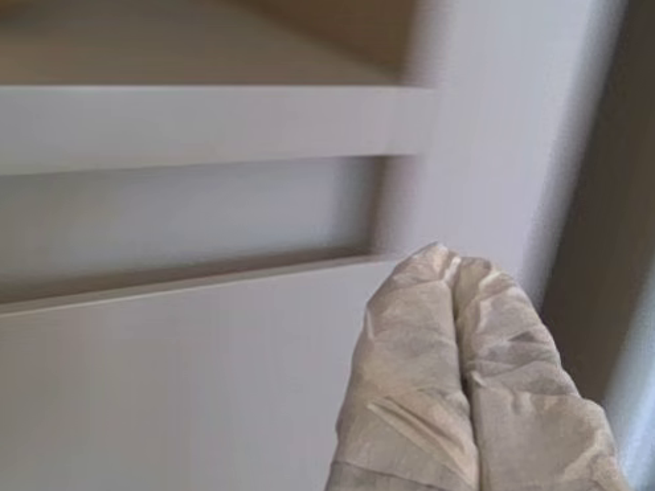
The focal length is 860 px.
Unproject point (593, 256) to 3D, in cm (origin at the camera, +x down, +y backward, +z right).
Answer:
(0.4, -27.7, 8.6)

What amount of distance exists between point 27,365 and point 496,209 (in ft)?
0.43

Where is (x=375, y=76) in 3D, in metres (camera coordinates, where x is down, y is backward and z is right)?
(-0.039, -0.205, 0.011)

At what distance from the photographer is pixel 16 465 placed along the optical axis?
19.0 centimetres

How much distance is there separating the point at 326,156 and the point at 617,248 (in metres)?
0.11

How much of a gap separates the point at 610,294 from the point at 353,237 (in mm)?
101

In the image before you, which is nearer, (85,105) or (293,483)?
(85,105)

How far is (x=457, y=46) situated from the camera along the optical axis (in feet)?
0.70

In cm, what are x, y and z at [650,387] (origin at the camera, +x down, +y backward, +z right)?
(5.0, -29.5, 11.3)

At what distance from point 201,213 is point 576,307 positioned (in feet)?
0.48

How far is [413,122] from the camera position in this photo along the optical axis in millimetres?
213

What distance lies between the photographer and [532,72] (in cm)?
22.9

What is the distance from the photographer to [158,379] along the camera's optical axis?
0.667 ft

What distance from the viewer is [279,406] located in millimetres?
229

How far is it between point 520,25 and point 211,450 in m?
0.13

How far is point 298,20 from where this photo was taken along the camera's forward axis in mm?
221

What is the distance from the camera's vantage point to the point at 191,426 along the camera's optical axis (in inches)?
8.42

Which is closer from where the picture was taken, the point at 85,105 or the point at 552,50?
the point at 85,105

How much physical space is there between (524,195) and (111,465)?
134 millimetres

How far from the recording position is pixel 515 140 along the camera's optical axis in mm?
235
